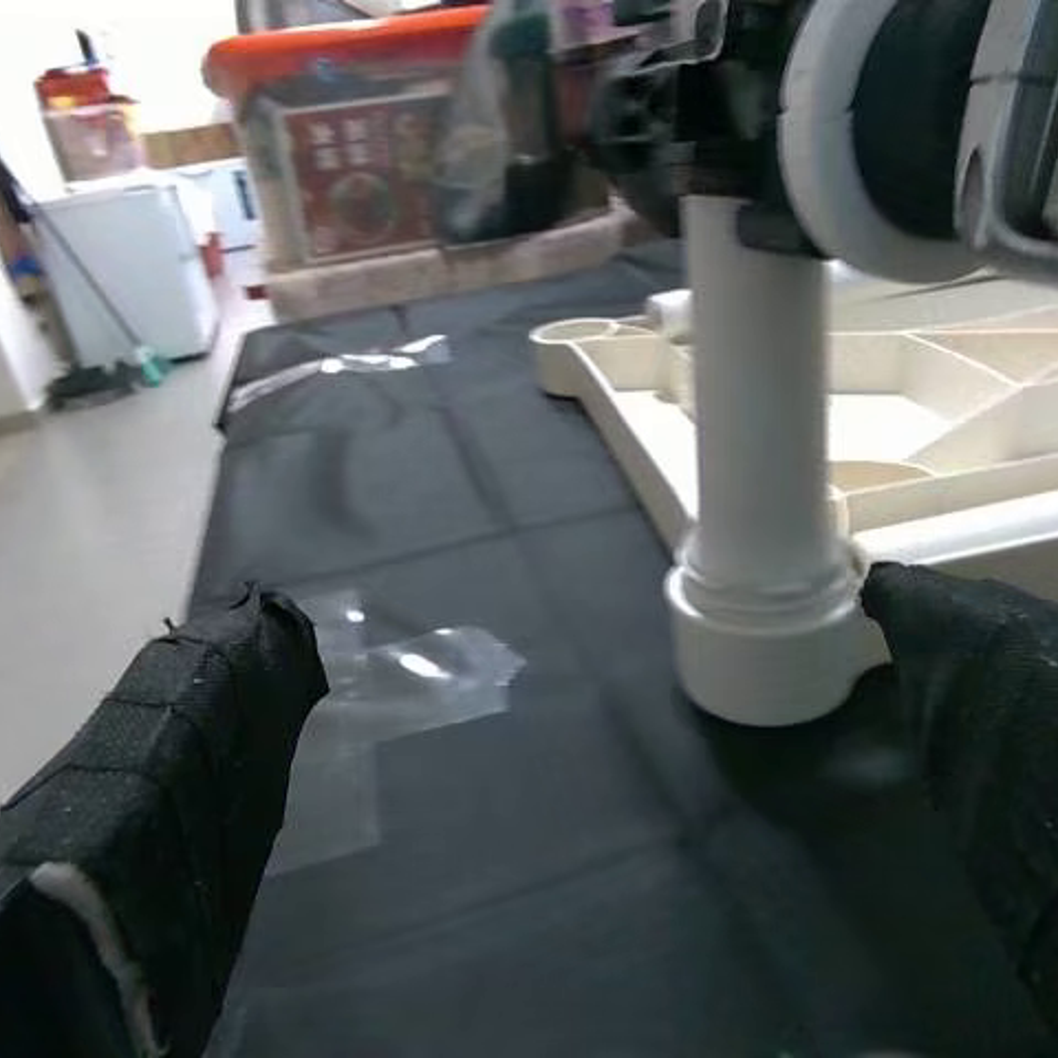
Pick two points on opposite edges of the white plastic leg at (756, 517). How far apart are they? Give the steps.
Real size ≈ 14.9 cm
Endpoints: (713, 198), (785, 723)
Size in pixels = √((785 - 713)² + (723 - 198)²) = 530 px
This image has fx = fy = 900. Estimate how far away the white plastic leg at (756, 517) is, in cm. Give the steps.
Distance from the camera = focal length × real size / size in pixels = 900 × 14.9 / 530 = 25.3 cm
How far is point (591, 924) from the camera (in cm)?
21.5
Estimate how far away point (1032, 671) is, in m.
0.075
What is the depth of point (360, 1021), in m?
0.199
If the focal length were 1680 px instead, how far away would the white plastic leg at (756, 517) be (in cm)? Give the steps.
Distance from the camera = focal length × real size / size in pixels = 1680 × 14.9 / 530 = 47.2 cm
